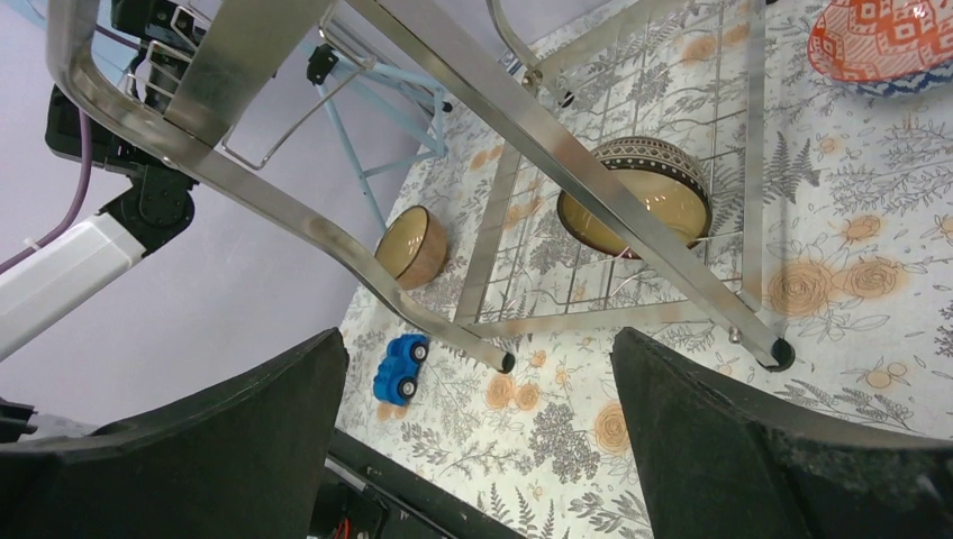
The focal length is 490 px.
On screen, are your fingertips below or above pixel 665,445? above
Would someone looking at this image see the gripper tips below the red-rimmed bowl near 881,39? yes
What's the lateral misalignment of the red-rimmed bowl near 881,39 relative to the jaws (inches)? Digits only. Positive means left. -11.8
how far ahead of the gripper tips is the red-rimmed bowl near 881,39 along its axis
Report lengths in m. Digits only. 0.285
